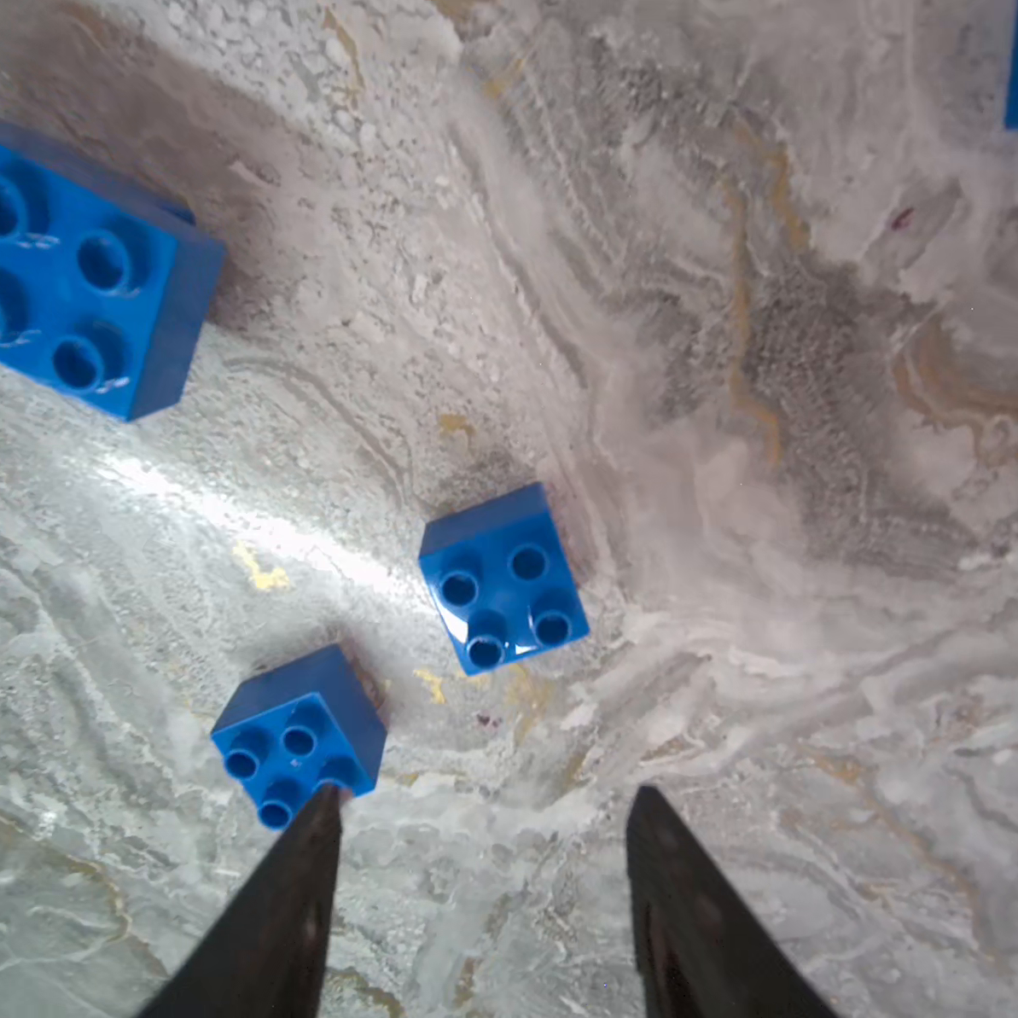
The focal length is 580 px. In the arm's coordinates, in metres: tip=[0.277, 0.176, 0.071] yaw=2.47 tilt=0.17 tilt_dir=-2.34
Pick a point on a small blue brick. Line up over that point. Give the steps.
Small blue brick: pixel (495, 567)
Going straight down, the gripper lands at: (476, 678)
Error right in the image: about 0.004 m
Error up in the image: about 0.025 m
Image right, in the arm's axes = (cos(yaw), sin(yaw)) = (cos(2.47), sin(2.47)) = (-0.783, 0.622)
Image up, in the arm's axes = (-sin(yaw), cos(yaw)) = (-0.622, -0.783)
Move = error right * image right + error up * image up = 0.004 * (-0.783, 0.622) + 0.025 * (-0.622, -0.783) = (-0.019, -0.017) m
Target = tip + move = (0.277, 0.176) + (-0.019, -0.017) = (0.258, 0.159) m
Length of the move = sqrt((-0.019)^2 + (-0.017)^2) = 0.025 m
Lined up already (within 0.02 m)? 0.025 >= 0.02, so no
